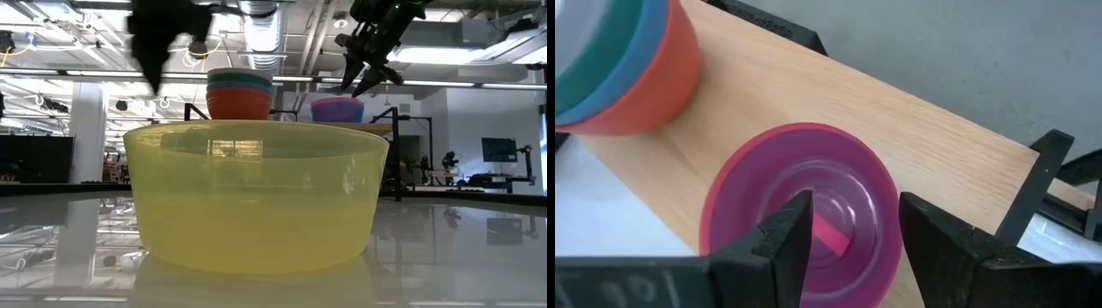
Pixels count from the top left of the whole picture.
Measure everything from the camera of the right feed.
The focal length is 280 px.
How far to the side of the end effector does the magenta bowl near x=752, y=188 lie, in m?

Close to 0.065 m left.

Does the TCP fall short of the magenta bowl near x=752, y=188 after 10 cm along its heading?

No.

